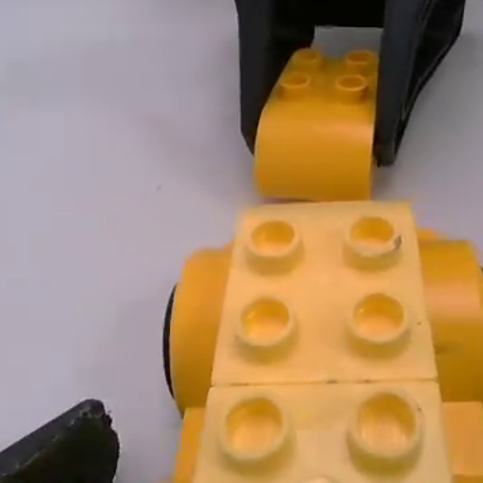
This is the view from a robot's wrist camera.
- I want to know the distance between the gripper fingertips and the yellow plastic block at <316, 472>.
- 32 millimetres.
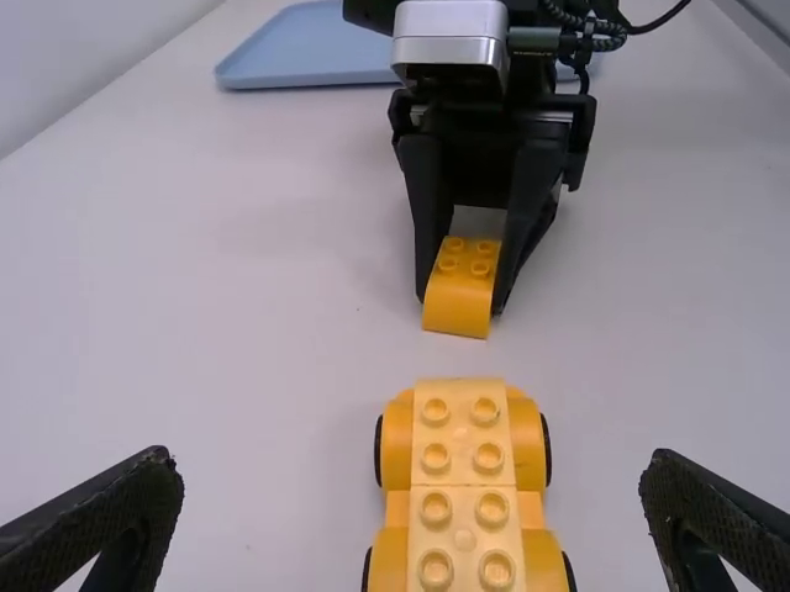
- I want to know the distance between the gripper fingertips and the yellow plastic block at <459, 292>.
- 140 millimetres.
